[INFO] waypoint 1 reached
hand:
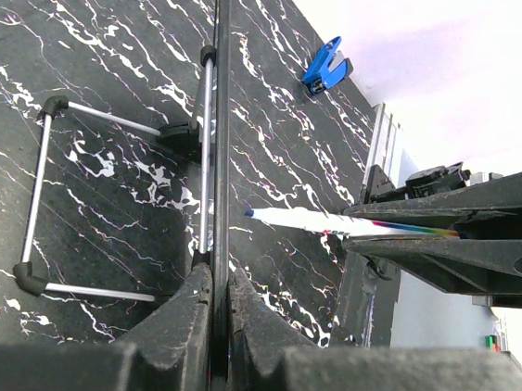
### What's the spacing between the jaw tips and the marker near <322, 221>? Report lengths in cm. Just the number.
7

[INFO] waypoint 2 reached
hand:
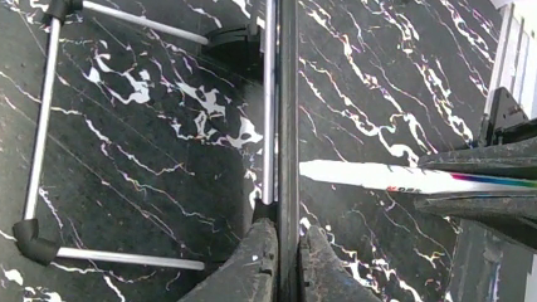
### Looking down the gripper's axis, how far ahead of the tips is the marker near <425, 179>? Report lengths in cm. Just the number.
5

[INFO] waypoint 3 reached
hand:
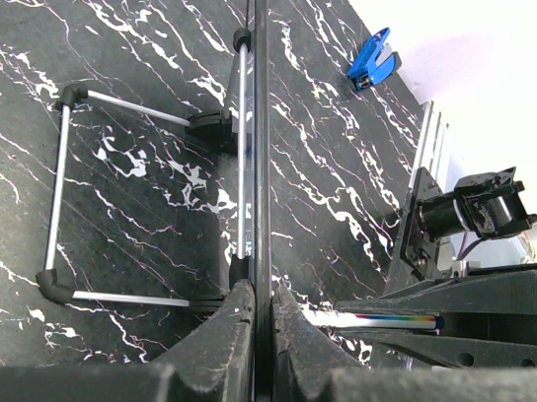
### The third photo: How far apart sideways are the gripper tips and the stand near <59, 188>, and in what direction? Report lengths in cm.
left 14

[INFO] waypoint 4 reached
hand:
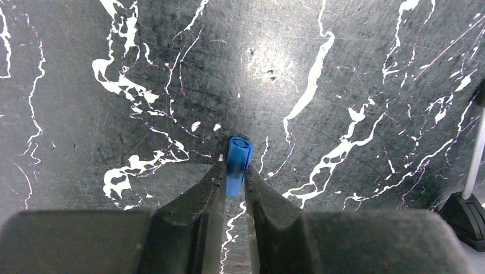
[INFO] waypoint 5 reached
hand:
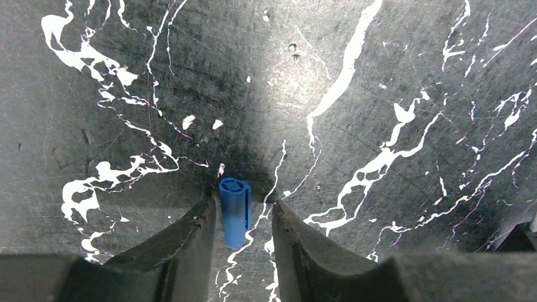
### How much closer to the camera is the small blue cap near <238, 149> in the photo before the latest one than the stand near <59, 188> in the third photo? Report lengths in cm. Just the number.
15

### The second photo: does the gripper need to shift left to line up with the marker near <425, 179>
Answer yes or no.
No

